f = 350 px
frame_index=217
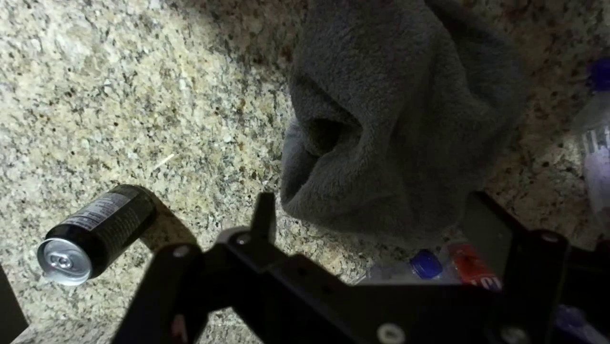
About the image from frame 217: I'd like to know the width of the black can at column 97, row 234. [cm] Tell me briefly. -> For the black can at column 97, row 234, the width is 6.3 centimetres.
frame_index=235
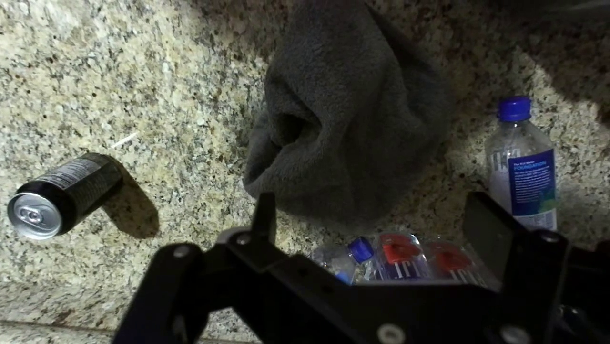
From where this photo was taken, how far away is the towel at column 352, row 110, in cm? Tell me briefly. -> From the lens, the towel at column 352, row 110 is about 32.5 centimetres away.
